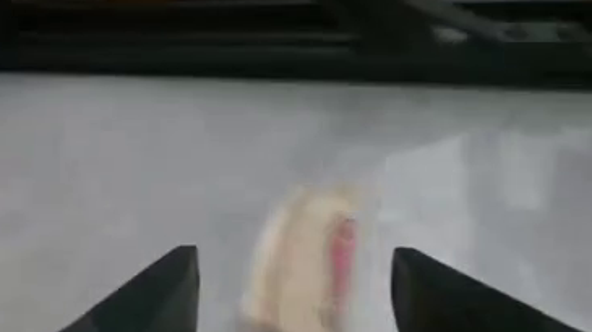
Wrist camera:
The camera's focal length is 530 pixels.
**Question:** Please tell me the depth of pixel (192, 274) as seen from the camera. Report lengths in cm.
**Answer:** Approx. 9.1 cm.

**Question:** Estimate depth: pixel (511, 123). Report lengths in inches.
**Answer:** Approx. 8.6 in.

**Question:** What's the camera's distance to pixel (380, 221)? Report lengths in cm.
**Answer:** Approx. 17.9 cm.

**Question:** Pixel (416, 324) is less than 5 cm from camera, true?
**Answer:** No.

